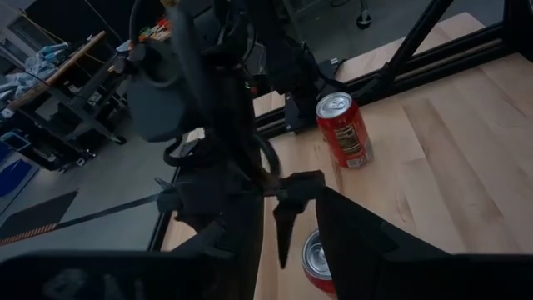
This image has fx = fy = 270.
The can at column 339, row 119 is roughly 6.1 centimetres across.
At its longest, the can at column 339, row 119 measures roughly 12.8 centimetres.
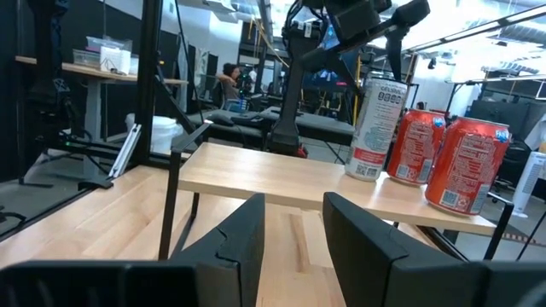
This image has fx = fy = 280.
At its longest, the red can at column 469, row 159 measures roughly 11.4 centimetres.
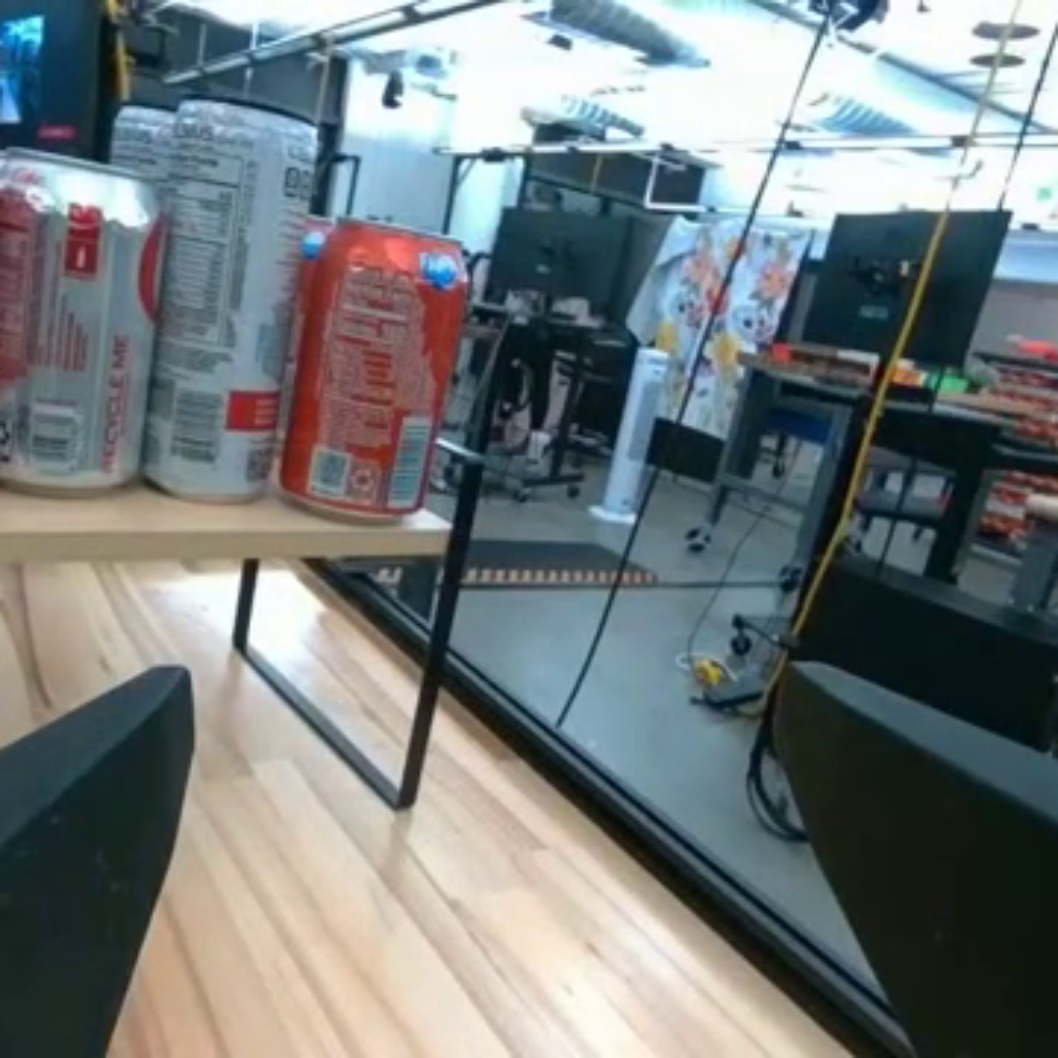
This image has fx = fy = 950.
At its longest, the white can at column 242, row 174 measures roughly 15.2 centimetres.
